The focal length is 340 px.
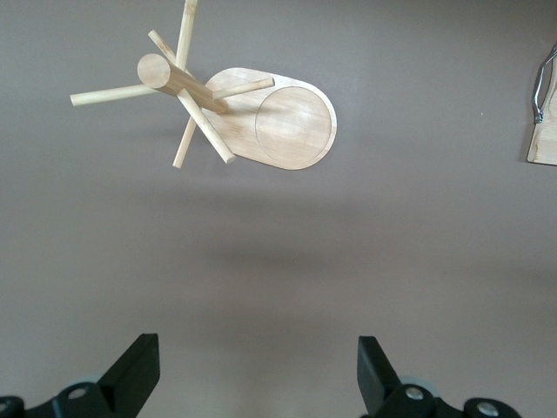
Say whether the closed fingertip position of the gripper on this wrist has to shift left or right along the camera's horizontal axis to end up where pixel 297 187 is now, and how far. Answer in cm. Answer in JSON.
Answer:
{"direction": "right", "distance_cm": 3.6}

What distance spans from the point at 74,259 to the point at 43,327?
150 mm

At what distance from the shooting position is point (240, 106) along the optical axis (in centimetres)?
51.3

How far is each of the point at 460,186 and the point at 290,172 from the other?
0.918 feet

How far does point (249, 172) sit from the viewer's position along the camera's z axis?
21.31 inches

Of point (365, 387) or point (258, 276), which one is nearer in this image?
point (365, 387)

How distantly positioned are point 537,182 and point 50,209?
803mm

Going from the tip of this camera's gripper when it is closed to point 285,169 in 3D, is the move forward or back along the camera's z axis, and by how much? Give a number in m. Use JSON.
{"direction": "forward", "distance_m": 0.375}

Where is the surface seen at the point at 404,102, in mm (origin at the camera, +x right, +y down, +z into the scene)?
(189, -170, 517)

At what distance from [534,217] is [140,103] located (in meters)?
0.667

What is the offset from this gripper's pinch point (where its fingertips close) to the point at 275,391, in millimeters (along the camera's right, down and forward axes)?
(-1, 278, 475)

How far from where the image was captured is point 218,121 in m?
0.518

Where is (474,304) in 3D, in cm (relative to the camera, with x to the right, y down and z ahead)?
(34.6, 16.4, 59.8)

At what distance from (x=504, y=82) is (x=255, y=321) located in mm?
560

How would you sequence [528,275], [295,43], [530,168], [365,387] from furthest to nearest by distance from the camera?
[528,275]
[530,168]
[295,43]
[365,387]

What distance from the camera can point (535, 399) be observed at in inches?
25.43

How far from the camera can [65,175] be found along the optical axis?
0.541 metres

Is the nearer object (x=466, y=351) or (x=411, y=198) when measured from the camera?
(x=411, y=198)

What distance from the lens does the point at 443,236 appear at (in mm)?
567

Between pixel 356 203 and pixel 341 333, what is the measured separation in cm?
24.1

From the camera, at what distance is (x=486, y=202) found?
554 mm

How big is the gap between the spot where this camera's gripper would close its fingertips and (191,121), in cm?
28.8

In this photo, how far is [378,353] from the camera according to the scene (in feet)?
0.429

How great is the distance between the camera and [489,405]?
0.310 feet

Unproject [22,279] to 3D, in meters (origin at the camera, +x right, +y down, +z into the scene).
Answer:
(-0.451, 0.116, 0.582)

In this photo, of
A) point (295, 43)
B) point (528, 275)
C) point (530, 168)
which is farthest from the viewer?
point (528, 275)

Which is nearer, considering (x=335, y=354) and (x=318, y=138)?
(x=318, y=138)
